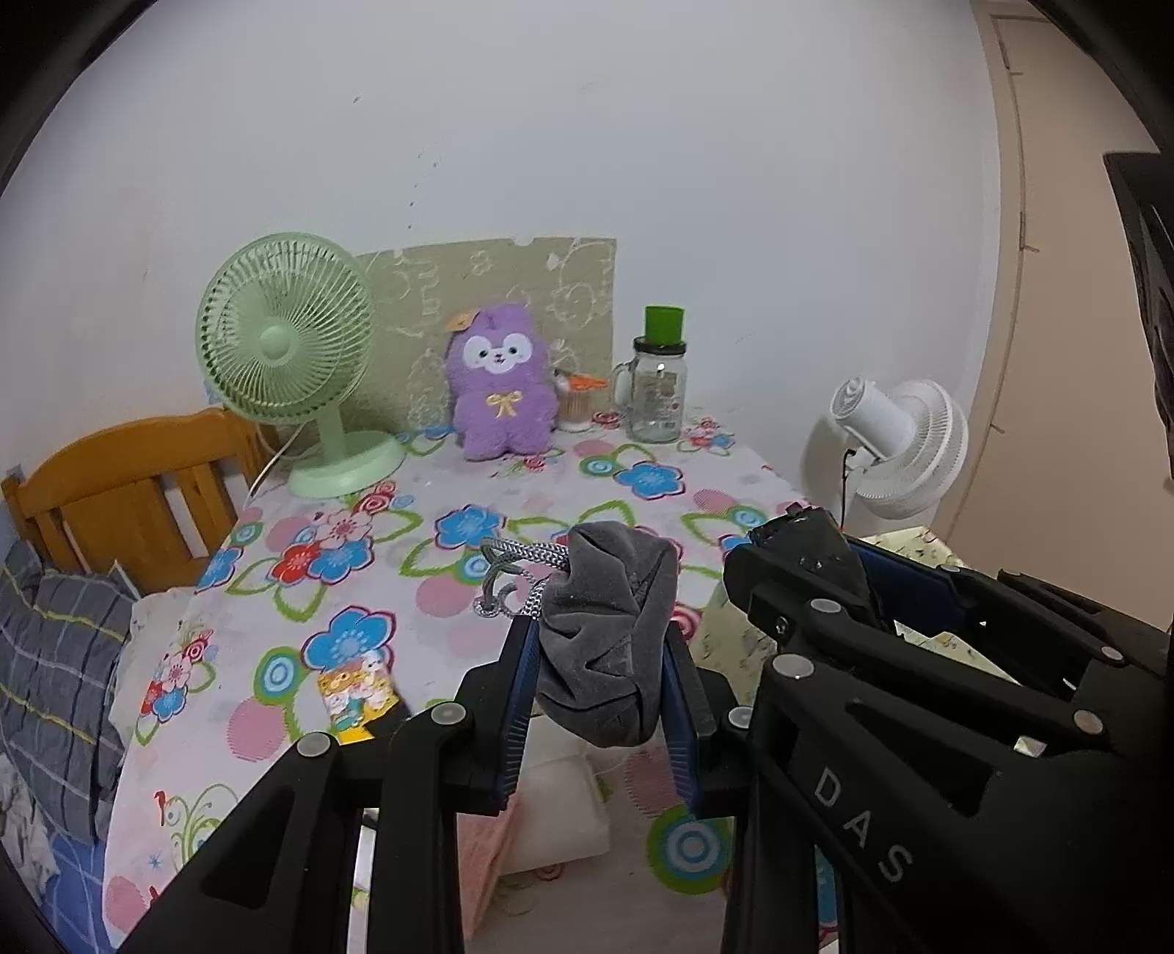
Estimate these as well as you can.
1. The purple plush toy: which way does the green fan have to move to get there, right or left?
right
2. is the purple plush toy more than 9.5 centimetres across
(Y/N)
Y
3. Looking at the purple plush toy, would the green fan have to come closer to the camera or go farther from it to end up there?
farther
